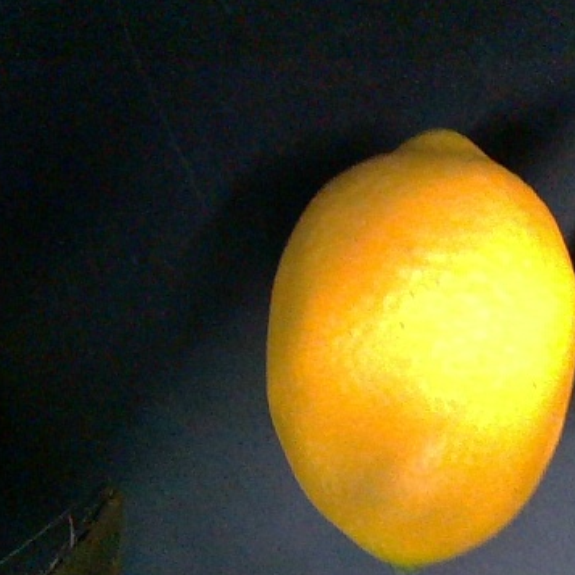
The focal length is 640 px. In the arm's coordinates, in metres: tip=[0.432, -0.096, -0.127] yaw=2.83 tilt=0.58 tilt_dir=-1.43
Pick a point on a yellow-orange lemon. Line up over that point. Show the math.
Yellow-orange lemon: at (421, 345)
Spot straight below the gripper: (393, 500)
Offset right in the image ~ 0.005 m
Offset up in the image ~ 0.026 m
Image right, in the arm's axes = (cos(yaw), sin(yaw)) = (cos(2.83), sin(2.83)) = (-0.952, 0.307)
Image up, in the arm's axes = (-sin(yaw), cos(yaw)) = (-0.307, -0.952)
Move = offset right * image right + offset up * image up = 0.005 * (-0.952, 0.307) + 0.026 * (-0.307, -0.952) = (-0.013, -0.023) m
Goal = tip + move = (0.432, -0.096) + (-0.013, -0.023) = (0.419, -0.119) m
Distance to move = sqrt((-0.013)**2 + (-0.023)**2) = 0.026 m
Lined up before the move (within 0.02 m)? 0.026 >= 0.02, so no
